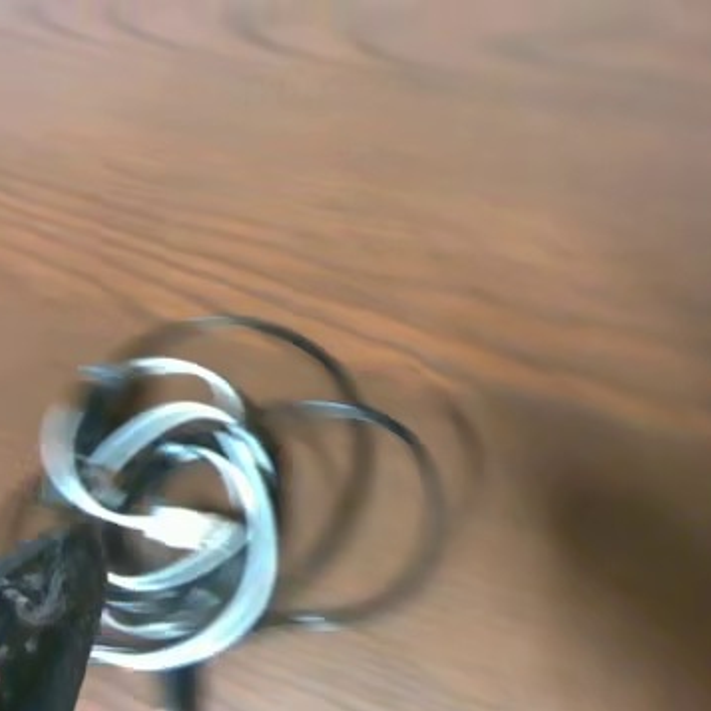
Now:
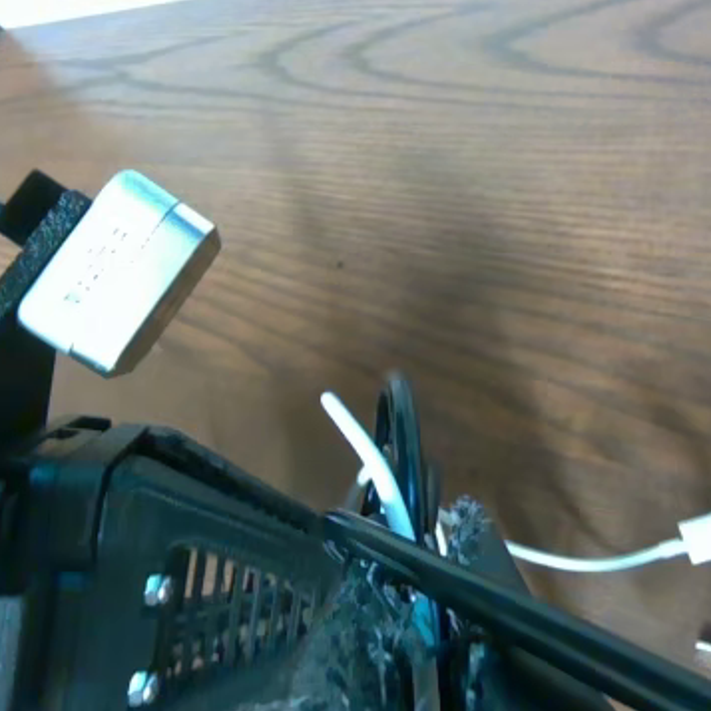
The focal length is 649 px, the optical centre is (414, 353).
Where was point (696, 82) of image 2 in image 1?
[384, 74]
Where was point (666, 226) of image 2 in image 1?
[343, 177]
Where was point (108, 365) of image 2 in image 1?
moved
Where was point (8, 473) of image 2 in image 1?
moved
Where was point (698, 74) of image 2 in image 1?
[387, 69]
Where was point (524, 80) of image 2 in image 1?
[258, 55]
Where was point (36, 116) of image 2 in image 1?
out of view
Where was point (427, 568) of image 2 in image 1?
on the gripper
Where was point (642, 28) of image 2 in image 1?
[354, 28]
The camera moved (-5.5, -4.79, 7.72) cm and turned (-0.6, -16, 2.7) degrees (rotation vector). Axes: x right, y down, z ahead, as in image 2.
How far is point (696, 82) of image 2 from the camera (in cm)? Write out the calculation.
Match in image 1: (384, 74)
Lens distortion: small
With the camera's turn undone = (384, 74) rotated by (0.6, 16, -2.7) degrees = (554, 57)
Parallax in x = 554 - 696 = -142 px
Pixels from centre = 554 - 414 = 140 px
Depth = (focal length * move right - pixels from centre * move ahead) / parallax = (649 * (-5.5) - 140 * 7.72) / (-142) = (-3569.5 - 1080.8) / (-142) = -4650.3 / (-142) = 32.7 cm
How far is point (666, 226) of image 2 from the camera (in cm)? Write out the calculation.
Match in image 1: (343, 177)
Lens distortion: small
With the camera's turn undone = (343, 177) rotated by (0.6, 16, -2.7) degrees = (517, 168)
Parallax in x = 517 - 666 = -149 px
Pixels from centre = 517 - 414 = 103 px
Depth = (focal length * move right - pixels from centre * move ahead) / parallax = (649 * (-5.5) - 103 * 7.72) / (-149) = (-3569.5 - 795.16) / (-149) = -4364.66 / (-149) = 29.3 cm
